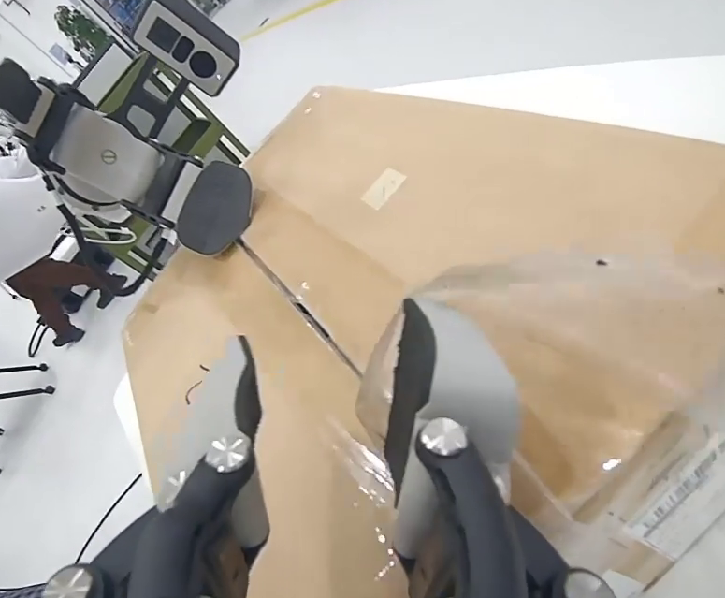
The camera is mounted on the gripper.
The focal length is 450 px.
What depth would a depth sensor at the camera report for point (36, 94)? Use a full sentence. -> The distance from the camera to point (36, 94) comes out to 9 inches.
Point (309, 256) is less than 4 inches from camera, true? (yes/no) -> no
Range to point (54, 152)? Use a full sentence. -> Along the camera's viewing axis, point (54, 152) is 10 inches out.
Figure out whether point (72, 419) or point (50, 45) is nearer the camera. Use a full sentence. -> Between point (72, 419) and point (50, 45), the nearer to the camera turns out to be point (72, 419).
